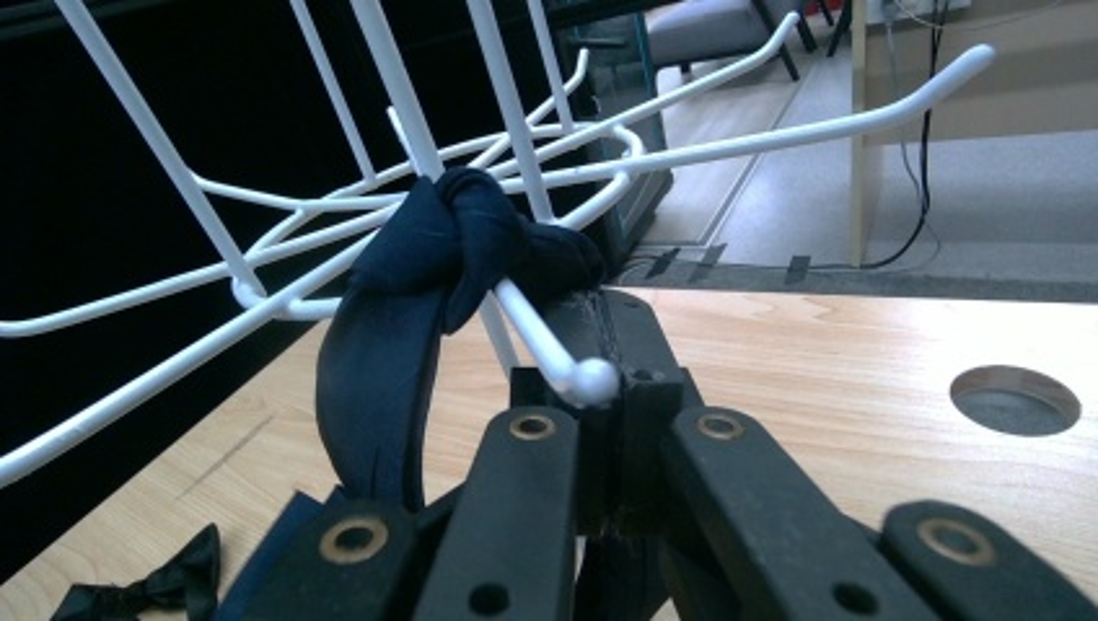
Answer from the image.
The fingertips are 0.18 m off the tabletop.
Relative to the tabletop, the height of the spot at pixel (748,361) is 0.00 m.
